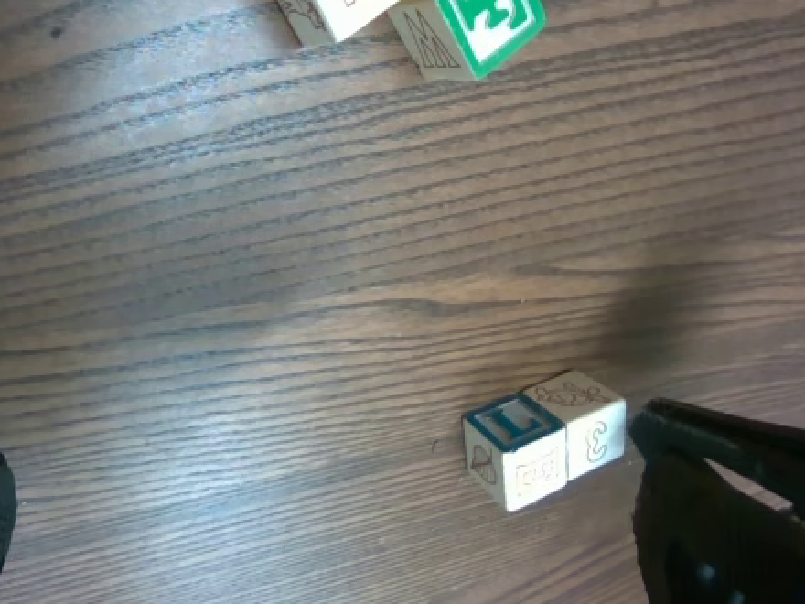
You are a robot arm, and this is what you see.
<question>If the pale block at pixel x=471, y=17 were slid to the pale wooden letter cube at pixel x=577, y=399, which way would it move in the image, down or up?</question>
<answer>down</answer>
<question>Say right or left: where are the gripper jaws relative to the pale wooden letter cube at pixel x=577, y=399 in the photo?</question>
<answer>left</answer>
<question>State whether the gripper appears to the left or right of the pale block at pixel x=471, y=17 in the photo.</question>
<answer>left</answer>
<question>Camera-relative depth: does the pale wooden letter cube at pixel x=577, y=399 move closer or farther to get to the pale block at pixel x=471, y=17?</question>
<answer>closer</answer>
